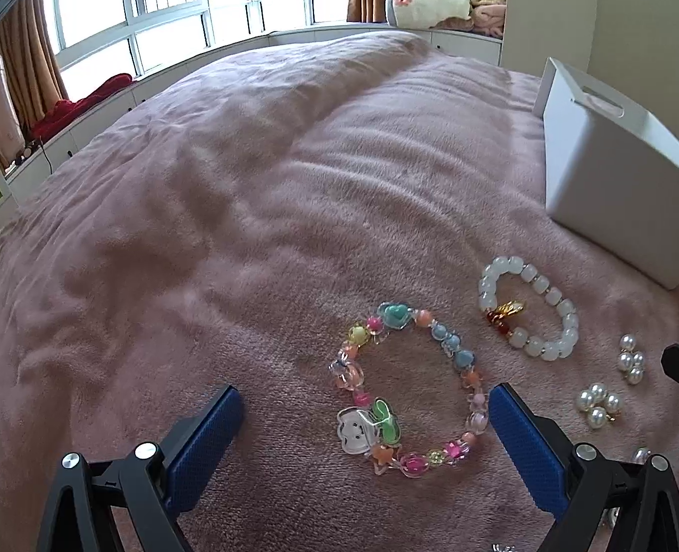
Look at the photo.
Q1. Find how much deeper pixel column 149, row 172 is than pixel column 142, row 416 in this image. Use a full sentence.
A1. From the camera, pixel column 149, row 172 is more distant than pixel column 142, row 416 by 10.6 cm.

Q2. please estimate depth for pixel column 518, row 410
Use a full sentence.
A2. From the viewpoint of this photo, pixel column 518, row 410 is 8.0 cm away.

Q3. Camera-to-pixel column 533, row 105 range? Use a full sentence.
A3. The camera sees pixel column 533, row 105 at a depth of 36.7 cm.

Q4. distance pixel column 314, row 121 and pixel column 149, row 172
Use a full sentence.
A4. The straight-line distance between pixel column 314, row 121 and pixel column 149, row 172 is 16.6 cm.

